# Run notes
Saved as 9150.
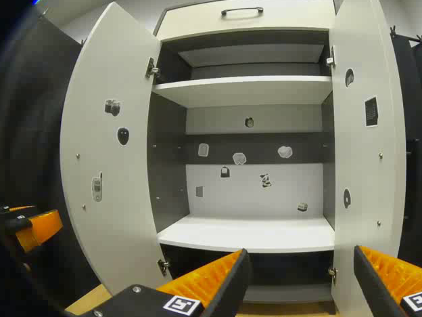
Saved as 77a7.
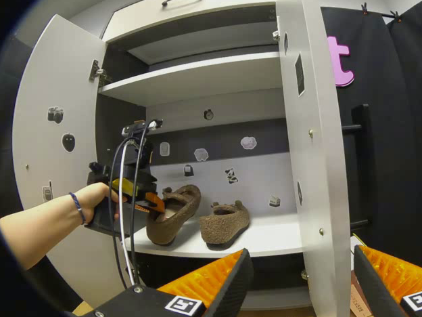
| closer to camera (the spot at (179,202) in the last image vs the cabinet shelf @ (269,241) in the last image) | The cabinet shelf @ (269,241) in the last image. |
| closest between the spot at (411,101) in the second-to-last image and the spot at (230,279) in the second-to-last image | The spot at (230,279) in the second-to-last image. |
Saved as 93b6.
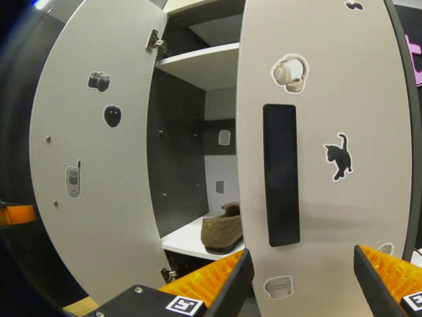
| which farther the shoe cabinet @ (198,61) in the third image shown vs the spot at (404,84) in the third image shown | The shoe cabinet @ (198,61) in the third image shown. |
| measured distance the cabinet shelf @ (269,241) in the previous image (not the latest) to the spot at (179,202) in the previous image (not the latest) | 27 centimetres. |
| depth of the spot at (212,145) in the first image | 88 centimetres. |
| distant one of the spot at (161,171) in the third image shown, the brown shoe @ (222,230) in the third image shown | The spot at (161,171) in the third image shown. |
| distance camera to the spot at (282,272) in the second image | 57 centimetres. |
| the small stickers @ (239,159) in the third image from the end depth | 85 centimetres. |
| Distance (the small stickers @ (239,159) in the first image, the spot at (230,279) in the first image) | 74 centimetres. |
